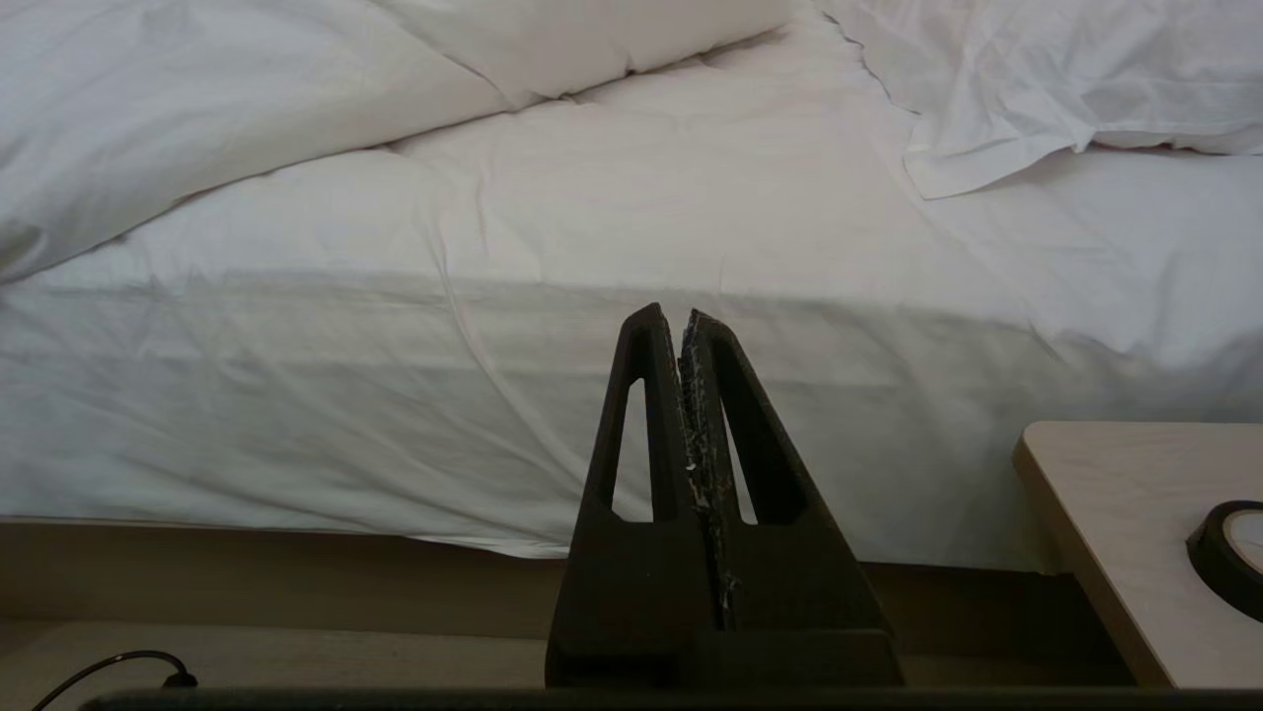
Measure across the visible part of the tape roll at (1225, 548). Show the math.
Real span ≈ 4.5 cm
Edges: (1225, 503), (1225, 599)
Apparent span = 599 − 503 = 96 px
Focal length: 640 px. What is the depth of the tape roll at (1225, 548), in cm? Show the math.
Distance from the camera = focal length × real span / apparent span = 640 × 4.5 / 96 = 30.0 cm
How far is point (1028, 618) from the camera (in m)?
0.627
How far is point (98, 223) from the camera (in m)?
0.422
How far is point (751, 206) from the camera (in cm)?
43.0
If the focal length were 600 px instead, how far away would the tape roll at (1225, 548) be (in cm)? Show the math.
Distance from the camera = focal length × real span / apparent span = 600 × 4.5 / 96 = 28.1 cm
